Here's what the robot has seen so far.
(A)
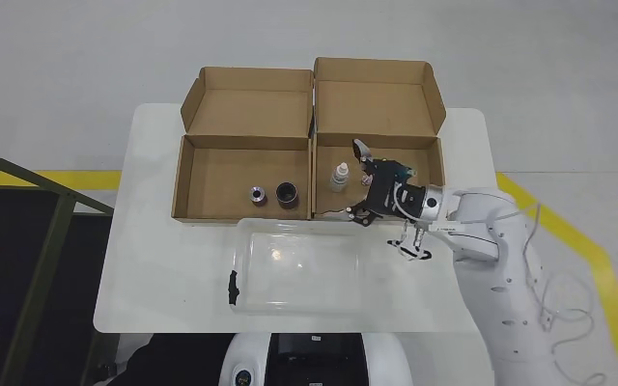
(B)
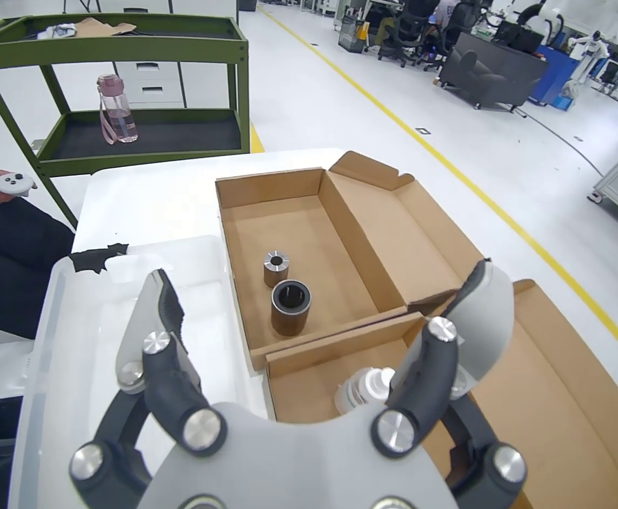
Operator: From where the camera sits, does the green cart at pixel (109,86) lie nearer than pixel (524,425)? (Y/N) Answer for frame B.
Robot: N
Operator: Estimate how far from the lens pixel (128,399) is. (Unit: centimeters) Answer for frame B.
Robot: 7.8 centimeters
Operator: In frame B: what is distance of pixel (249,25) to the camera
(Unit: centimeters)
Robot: 351.1 centimeters
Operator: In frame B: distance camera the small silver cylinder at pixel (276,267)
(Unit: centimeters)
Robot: 37.5 centimeters
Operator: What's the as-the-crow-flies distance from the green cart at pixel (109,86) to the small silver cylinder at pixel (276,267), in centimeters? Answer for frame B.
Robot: 91.3 centimeters
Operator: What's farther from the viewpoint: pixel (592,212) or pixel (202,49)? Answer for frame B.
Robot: pixel (592,212)
